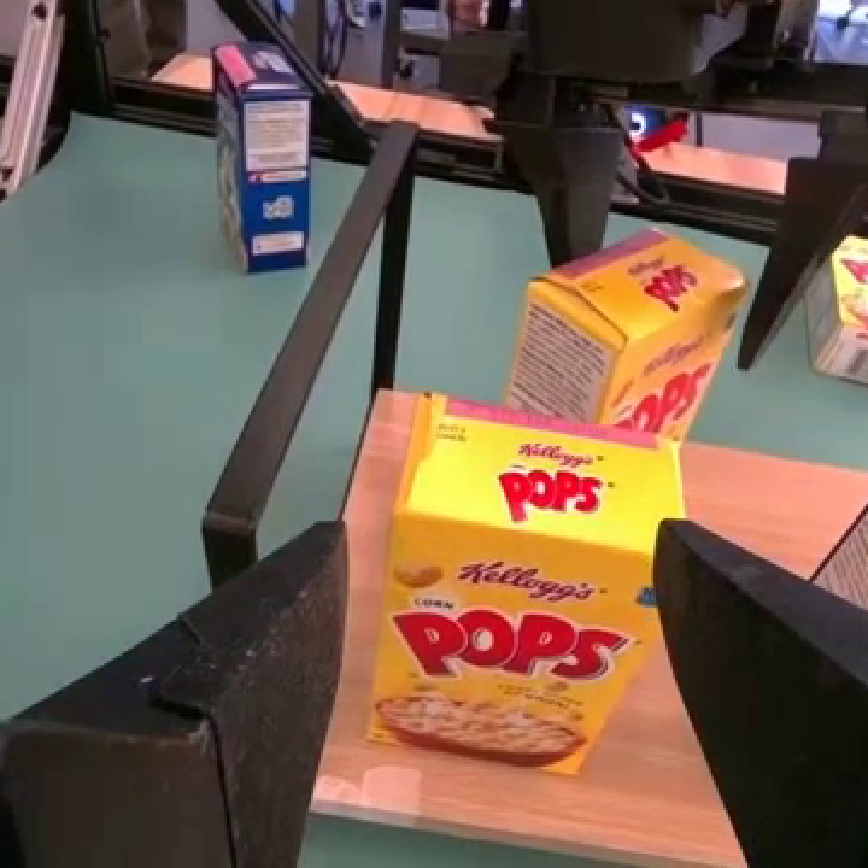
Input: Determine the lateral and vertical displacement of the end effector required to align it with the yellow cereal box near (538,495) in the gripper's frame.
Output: Right 1.1 cm / down 2.4 cm.
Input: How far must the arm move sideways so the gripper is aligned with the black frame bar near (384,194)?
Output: Left 3.1 cm.
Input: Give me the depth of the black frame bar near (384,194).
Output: Roughly 25.3 cm.
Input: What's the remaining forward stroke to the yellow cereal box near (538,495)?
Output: Roughly 7.4 cm.
